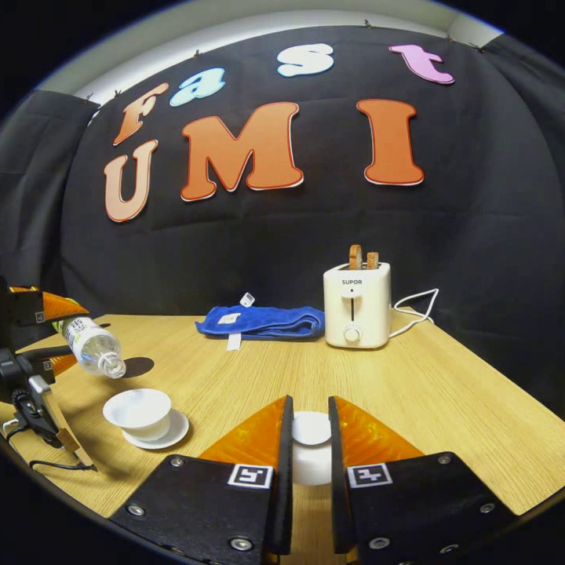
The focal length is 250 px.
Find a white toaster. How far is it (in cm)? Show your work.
Pixel: (355, 287)
Edge pixels: (324, 306), (390, 304)
Apparent span = √((390 - 324)² + (306 - 304)²) = 66 px
Actual span ≈ 12.4 cm
Depth = focal length · actual span / apparent span = 250 · 12.4 / 66 = 47.0 cm
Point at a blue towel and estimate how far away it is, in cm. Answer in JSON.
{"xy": [258, 322], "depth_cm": 58.5}
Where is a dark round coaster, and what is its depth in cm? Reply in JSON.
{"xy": [139, 363], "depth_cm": 41.1}
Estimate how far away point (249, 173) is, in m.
0.614
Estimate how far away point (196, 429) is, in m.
0.238
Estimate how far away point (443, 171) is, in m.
0.514
